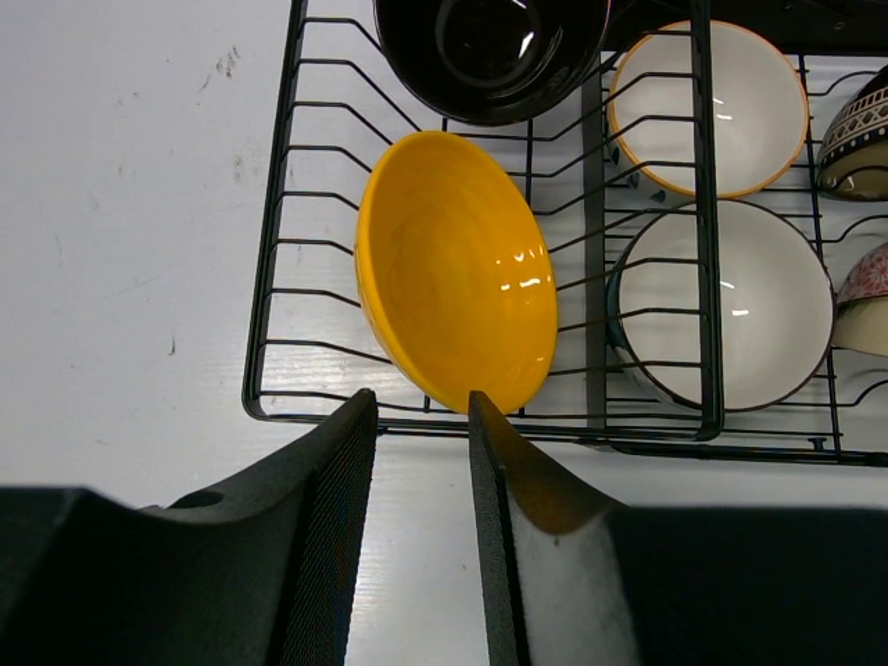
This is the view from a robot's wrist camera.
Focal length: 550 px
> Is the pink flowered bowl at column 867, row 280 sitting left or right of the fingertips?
Right.
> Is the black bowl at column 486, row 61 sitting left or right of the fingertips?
Right.
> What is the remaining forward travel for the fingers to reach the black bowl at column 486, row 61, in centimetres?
Roughly 23.0 centimetres.
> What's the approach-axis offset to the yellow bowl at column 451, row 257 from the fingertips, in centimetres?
Roughly 10.9 centimetres.
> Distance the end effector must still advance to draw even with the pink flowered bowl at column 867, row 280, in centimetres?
Roughly 13.0 centimetres.
